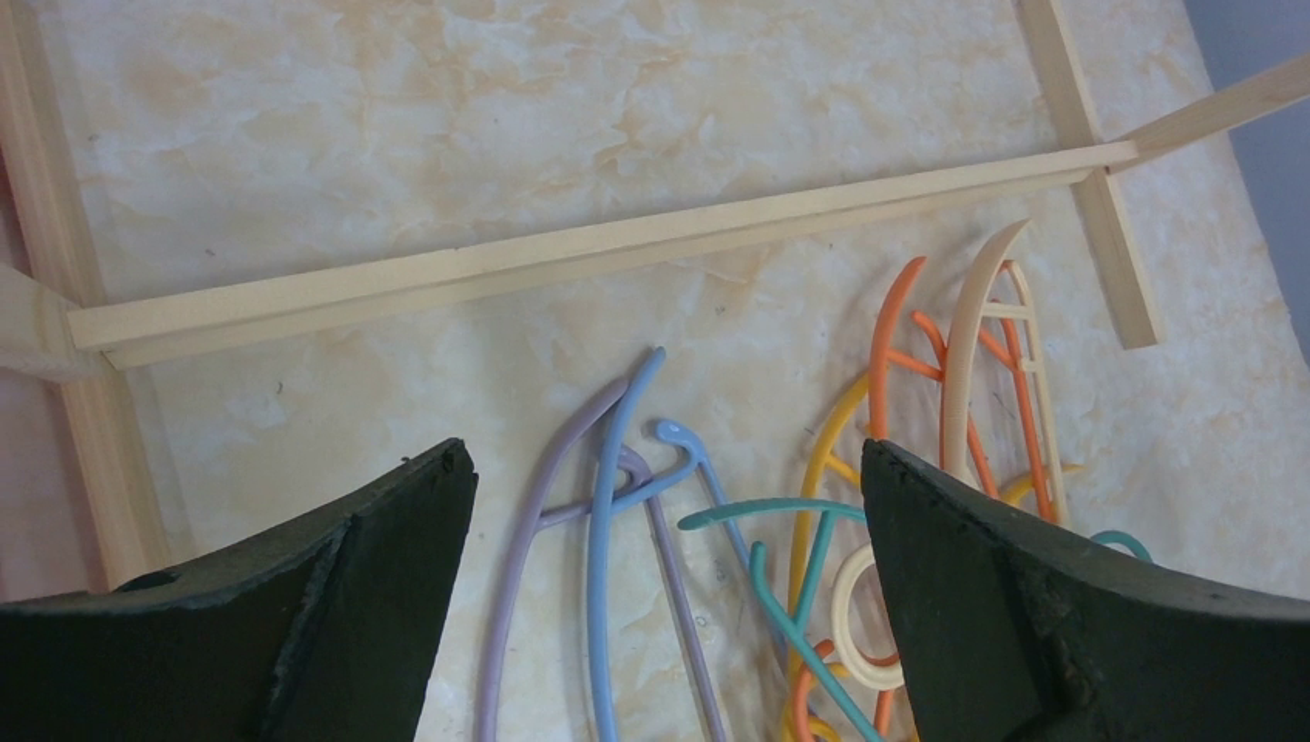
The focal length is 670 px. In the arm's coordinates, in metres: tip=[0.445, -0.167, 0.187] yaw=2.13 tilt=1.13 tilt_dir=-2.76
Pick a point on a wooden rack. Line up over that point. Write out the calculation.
Wooden rack: at (74, 339)
Where the gripper would land: (538, 490)
Error right in the image: about -0.158 m
Error up in the image: about 0.042 m
Image right, in the arm's axes = (cos(yaw), sin(yaw)) = (cos(2.13), sin(2.13)) = (-0.531, 0.848)
Image up, in the arm's axes = (-sin(yaw), cos(yaw)) = (-0.848, -0.531)
Move = error right * image right + error up * image up = -0.158 * (-0.531, 0.848) + 0.042 * (-0.848, -0.531) = (0.048, -0.156) m
New position = tip + move = (0.445, -0.167) + (0.048, -0.156) = (0.493, -0.323) m
Length of the move = sqrt(0.048^2 + (-0.156)^2) = 0.163 m
Lined up before moving (within 0.02 m)? 0.163 >= 0.02, so no
